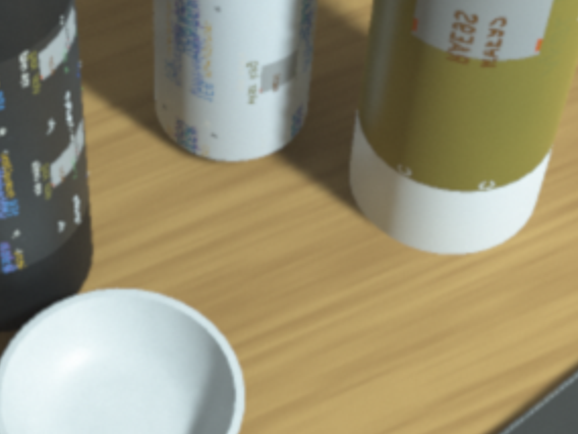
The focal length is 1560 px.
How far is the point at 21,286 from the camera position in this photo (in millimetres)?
575

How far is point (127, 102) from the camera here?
66.9 cm

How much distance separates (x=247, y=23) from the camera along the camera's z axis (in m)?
0.581

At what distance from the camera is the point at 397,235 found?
24.81 inches

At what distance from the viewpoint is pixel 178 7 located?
0.585 meters
